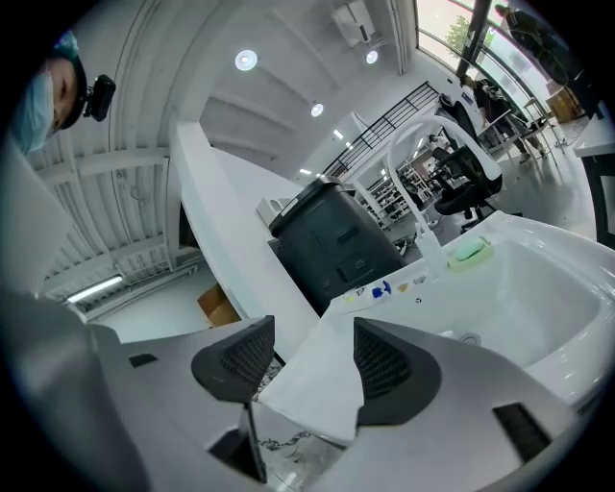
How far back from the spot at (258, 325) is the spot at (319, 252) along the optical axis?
~711 millimeters
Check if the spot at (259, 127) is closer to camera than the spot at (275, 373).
nope
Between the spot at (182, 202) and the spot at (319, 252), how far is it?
~1940 millimeters
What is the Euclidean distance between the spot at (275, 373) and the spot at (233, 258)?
~731 millimeters
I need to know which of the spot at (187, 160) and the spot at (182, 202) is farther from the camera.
the spot at (182, 202)
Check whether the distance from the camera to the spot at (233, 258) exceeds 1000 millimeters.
nope
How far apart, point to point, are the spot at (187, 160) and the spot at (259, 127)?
~5061 millimeters
